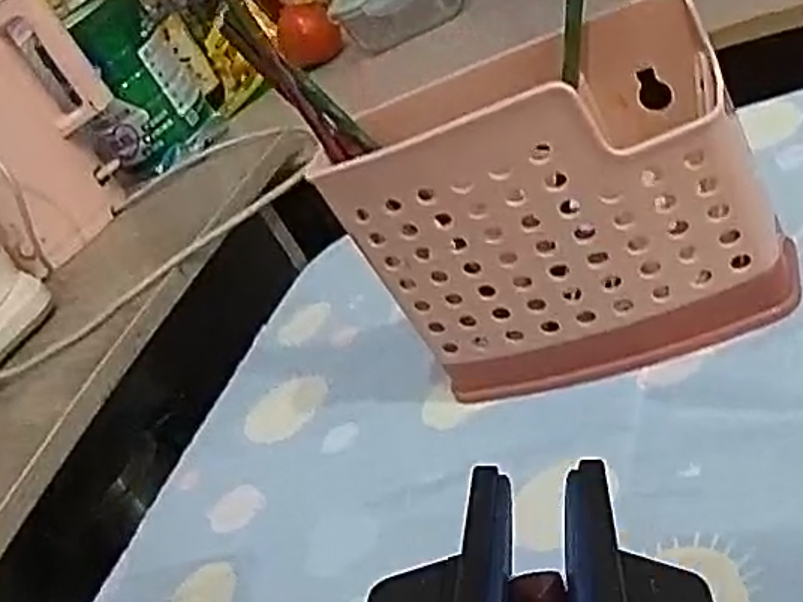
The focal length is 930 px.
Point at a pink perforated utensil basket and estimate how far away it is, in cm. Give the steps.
Location: (555, 238)
Opposite edges: (491, 59), (619, 372)
Size in the image = √((619 - 491)² + (372 - 59)²) = 338 px
Actual size ≈ 16.0 cm
Depth = focal length × actual size / size in the image = 930 × 16.0 / 338 = 44.0 cm
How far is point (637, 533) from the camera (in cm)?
35.1
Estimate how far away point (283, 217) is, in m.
0.85
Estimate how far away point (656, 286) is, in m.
0.41
